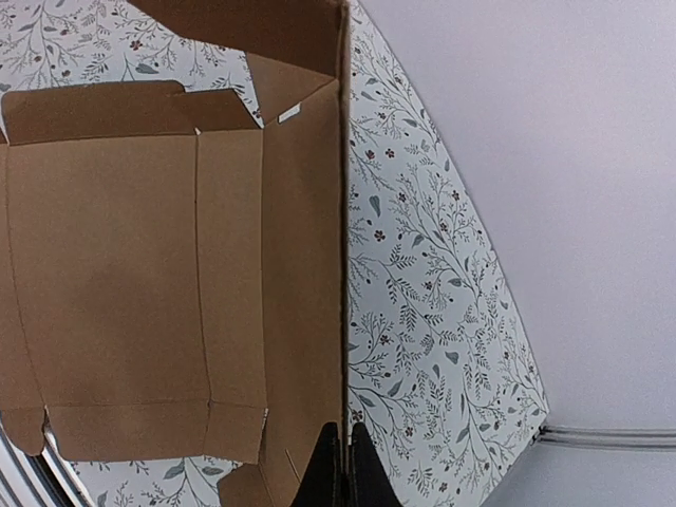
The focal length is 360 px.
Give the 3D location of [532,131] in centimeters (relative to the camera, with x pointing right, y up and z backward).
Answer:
(29.9, 18.6, -48.3)

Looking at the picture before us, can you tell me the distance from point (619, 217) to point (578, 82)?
0.663 ft

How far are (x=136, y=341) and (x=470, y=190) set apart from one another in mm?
574

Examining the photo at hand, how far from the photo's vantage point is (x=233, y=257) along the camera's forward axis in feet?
0.916

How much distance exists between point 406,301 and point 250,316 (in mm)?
263

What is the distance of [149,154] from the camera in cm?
25.1

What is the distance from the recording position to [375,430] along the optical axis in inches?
16.81

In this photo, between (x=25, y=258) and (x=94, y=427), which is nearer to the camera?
(x=25, y=258)

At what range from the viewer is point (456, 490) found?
46.5cm

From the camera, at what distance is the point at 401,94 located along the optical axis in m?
0.602

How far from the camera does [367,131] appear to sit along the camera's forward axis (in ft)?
1.763

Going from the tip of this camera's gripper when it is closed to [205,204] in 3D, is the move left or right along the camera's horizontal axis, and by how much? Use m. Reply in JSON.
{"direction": "left", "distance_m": 0.107}

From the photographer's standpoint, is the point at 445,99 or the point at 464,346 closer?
the point at 464,346

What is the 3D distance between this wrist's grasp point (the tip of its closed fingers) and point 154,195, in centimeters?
24.3

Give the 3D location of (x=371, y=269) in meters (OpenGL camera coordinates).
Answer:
(0.042, -0.025, -0.480)

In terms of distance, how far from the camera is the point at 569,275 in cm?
51.3

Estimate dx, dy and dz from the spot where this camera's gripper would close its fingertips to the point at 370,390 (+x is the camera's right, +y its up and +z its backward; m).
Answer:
(0.038, -0.125, -0.344)

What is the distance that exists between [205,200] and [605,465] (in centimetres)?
76.6

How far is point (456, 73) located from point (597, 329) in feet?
1.640

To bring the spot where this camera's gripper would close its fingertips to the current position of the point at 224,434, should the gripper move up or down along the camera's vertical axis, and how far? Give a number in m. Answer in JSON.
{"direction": "down", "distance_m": 0.123}

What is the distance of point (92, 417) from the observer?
0.250 m

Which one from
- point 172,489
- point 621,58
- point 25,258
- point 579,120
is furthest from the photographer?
point 579,120

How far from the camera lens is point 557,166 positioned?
18.58 inches

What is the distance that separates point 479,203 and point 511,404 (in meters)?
0.373

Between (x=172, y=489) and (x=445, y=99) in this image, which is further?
(x=445, y=99)

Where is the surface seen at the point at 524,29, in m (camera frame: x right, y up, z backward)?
(0.276, 0.333, -0.419)

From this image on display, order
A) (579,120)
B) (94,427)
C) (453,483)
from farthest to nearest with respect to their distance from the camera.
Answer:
(453,483), (579,120), (94,427)
